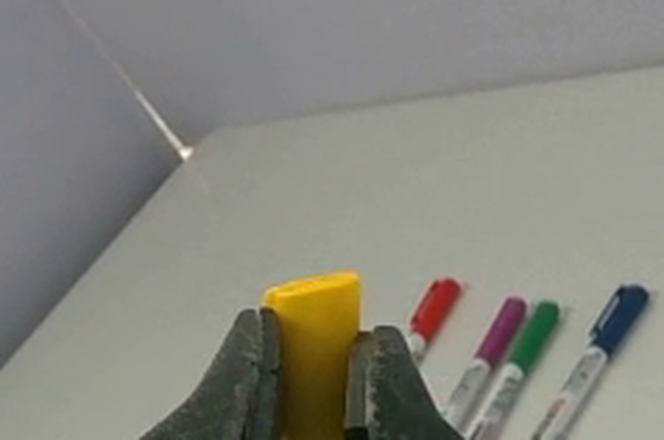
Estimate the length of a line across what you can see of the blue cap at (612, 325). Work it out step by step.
True size ≈ 3.6 cm
Edges: (597, 347), (640, 288)
Apparent size = sqrt((640 - 597)^2 + (347 - 288)^2) = 73 px
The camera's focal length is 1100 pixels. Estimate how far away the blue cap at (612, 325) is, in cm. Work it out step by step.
Depth = focal length * true size / apparent size = 1100 * 3.6 / 73 = 54.2 cm
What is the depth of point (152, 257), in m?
0.842
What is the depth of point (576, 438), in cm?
48.3
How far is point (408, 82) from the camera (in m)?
0.810
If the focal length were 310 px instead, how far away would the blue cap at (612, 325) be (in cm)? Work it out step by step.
Depth = focal length * true size / apparent size = 310 * 3.6 / 73 = 15.3 cm
